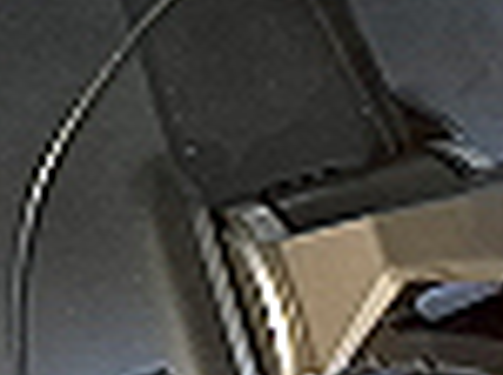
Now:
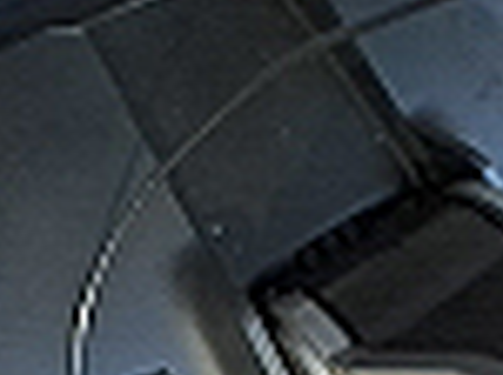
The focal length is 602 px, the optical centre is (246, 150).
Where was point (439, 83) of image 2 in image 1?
[428, 67]
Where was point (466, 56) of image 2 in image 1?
[458, 50]
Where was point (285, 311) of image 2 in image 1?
[236, 214]
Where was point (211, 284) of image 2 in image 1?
[173, 192]
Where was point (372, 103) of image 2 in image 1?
[361, 76]
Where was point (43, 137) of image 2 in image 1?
[46, 33]
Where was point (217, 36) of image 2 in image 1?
out of view
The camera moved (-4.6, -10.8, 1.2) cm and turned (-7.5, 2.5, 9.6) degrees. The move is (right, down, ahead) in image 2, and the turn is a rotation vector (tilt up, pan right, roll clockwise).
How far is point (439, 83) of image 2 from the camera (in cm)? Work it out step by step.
In image 1: (428, 67)
Lens distortion: small
Corrected for the turn = (428, 67) rotated by (7.5, -2.5, -9.6) degrees = (382, -41)
Disparity in y = -41 - 83 = -124 px
Pixels from centre = -41 - 150 = -191 px
Depth = (focal length × move down - pixels from centre × move ahead) / disparity = (602 × (-10.8) - (-191) × 1.2) / (-124) = (-6501.6 - (-229.2)) / (-124) = -6272.4 / (-124) = 50.6 cm
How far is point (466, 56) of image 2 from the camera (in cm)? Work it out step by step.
In image 1: (458, 50)
Lens distortion: small
Corrected for the turn = (458, 50) rotated by (7.5, -2.5, -9.6) degrees = (409, -64)
Disparity in y = -64 - 56 = -120 px
Pixels from centre = -64 - 150 = -214 px
Depth = (focal length × move down - pixels from centre × move ahead) / disparity = (602 × (-10.8) - (-214) × 1.2) / (-120) = (-6501.6 - (-256.8)) / (-120) = -6244.8 / (-120) = 52.0 cm
